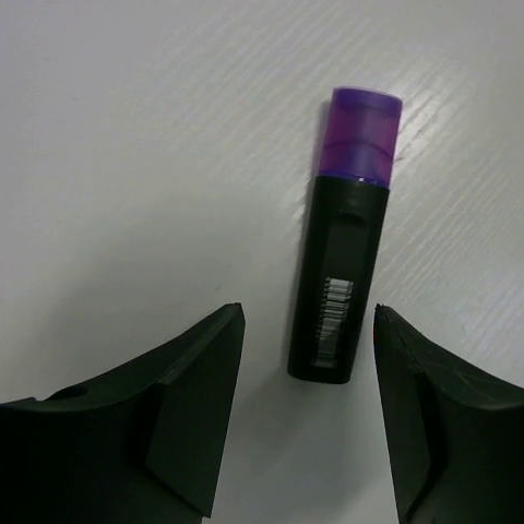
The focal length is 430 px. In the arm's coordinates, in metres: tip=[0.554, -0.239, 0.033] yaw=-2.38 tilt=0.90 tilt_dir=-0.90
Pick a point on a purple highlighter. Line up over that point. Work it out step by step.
Purple highlighter: pixel (343, 251)
Going straight down, the gripper lands at: (304, 315)
Error right in the image ≈ 0.013 m
Error up in the image ≈ 0.022 m
Image right, in the arm's axes = (cos(yaw), sin(yaw)) = (cos(-2.38), sin(-2.38)) = (-0.724, -0.690)
Image up, in the arm's axes = (-sin(yaw), cos(yaw)) = (0.690, -0.724)
Move = error right × image right + error up × image up = 0.013 × (-0.724, -0.690) + 0.022 × (0.690, -0.724) = (0.006, -0.025) m
New position = tip + move = (0.554, -0.239) + (0.006, -0.025) = (0.560, -0.264) m
Distance to move = √(0.006² + (-0.025)²) = 0.026 m
Lined up before the move (within 0.02 m)? 0.026 ≥ 0.02, so no
